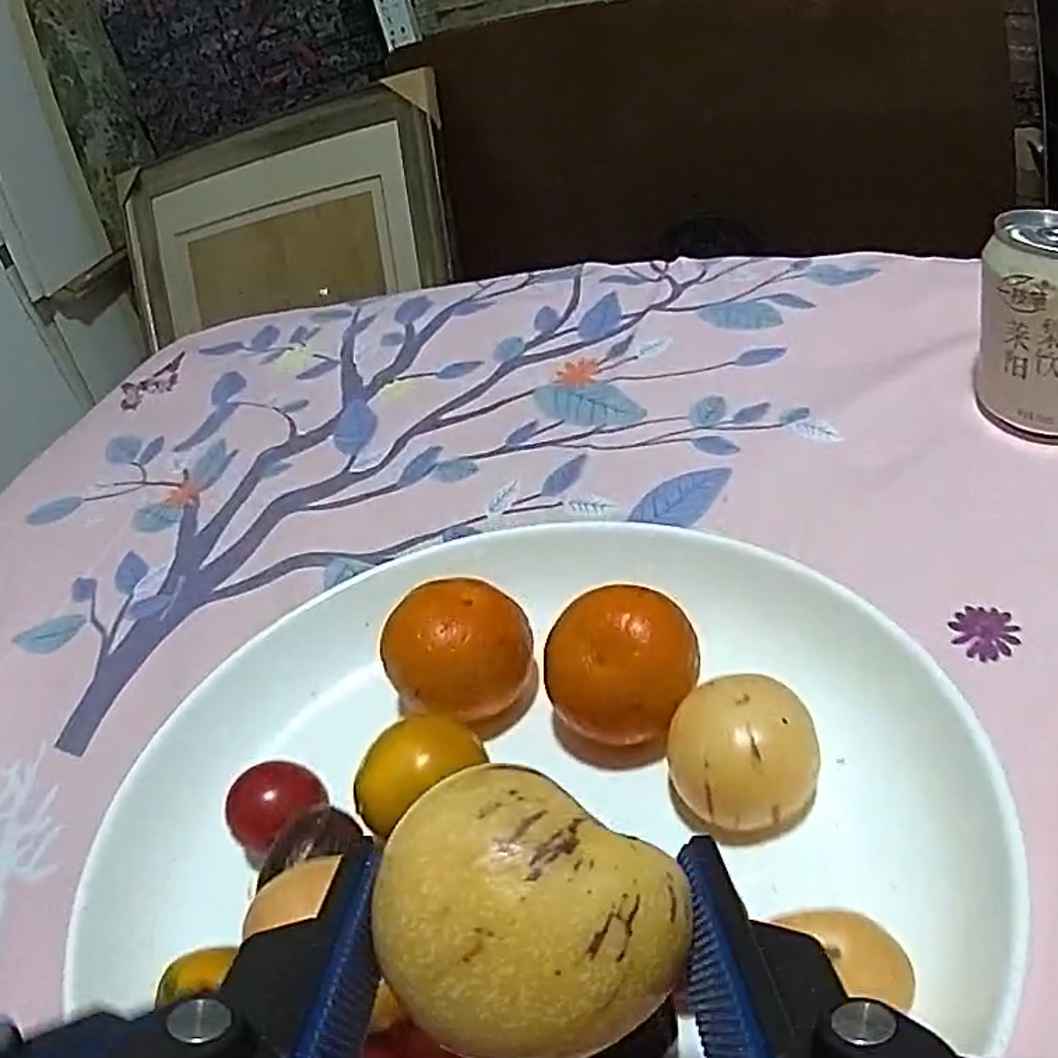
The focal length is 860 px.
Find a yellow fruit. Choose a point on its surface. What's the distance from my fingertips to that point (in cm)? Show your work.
Where the fingertips would meet: at (544, 880), depth ≈ 12.9 cm
Yellow fruit: at (531, 921), depth ≈ 9.8 cm
Ahead = object depth − fingertip depth = 9.8 − 12.9 = -3.1 cm
Right of the fingertips ≈ -0.2 cm
Down from the fingertips ≈ -0.4 cm
Straight-line distance = √(ahead² + right² + down²) = √((-3.1)² + (-0.2)² + (-0.4)²) = 3.1 cm
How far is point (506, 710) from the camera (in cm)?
28.1
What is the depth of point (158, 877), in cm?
24.3
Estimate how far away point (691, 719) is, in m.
0.226
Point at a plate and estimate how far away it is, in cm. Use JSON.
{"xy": [937, 795], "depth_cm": 20.5}
